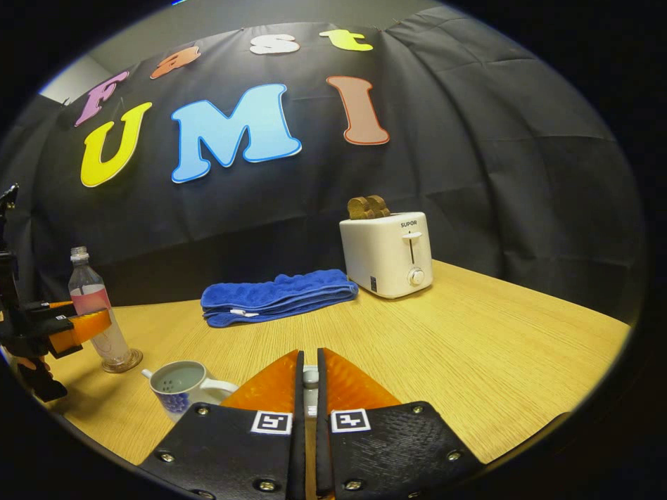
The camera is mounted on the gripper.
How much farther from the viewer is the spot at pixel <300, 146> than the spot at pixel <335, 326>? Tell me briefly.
The spot at pixel <300, 146> is farther by 237 mm.

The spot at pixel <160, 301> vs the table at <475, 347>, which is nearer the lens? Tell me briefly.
The nearer one is the table at <475, 347>.

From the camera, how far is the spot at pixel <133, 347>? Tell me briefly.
It's 254 mm away.

